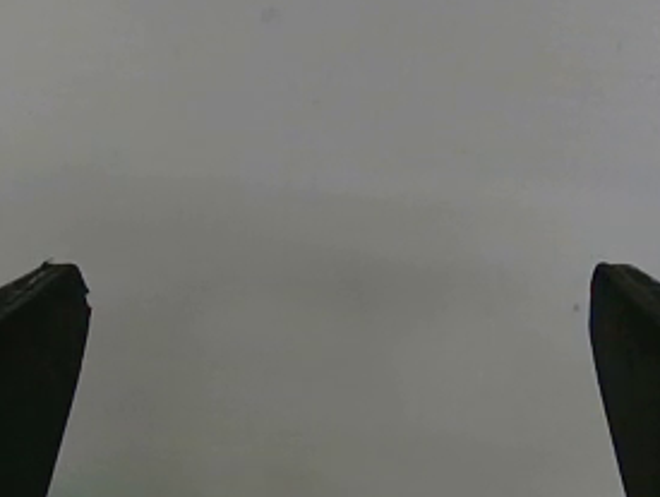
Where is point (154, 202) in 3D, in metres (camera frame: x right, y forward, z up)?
(-0.051, 0.279, 0.014)

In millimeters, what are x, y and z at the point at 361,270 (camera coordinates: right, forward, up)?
(9, 262, -6)

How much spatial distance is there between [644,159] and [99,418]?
0.176 m

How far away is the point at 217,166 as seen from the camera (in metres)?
0.272

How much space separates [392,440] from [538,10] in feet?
0.403

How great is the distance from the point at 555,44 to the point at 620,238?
0.053 metres

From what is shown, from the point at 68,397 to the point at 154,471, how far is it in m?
0.146

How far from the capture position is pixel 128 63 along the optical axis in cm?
27.7

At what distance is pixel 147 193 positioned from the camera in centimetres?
27.9

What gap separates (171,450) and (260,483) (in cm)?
2.9

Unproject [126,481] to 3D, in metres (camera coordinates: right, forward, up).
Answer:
(-0.061, 0.290, -0.070)

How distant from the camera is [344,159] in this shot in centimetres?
26.0

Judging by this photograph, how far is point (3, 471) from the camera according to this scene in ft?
0.403

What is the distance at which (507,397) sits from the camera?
25.3cm

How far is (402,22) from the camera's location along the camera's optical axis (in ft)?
0.825

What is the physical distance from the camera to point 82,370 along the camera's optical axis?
0.955 feet

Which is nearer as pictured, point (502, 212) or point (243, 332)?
point (502, 212)

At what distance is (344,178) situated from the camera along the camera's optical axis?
26.1 centimetres

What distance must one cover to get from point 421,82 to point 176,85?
0.239 feet
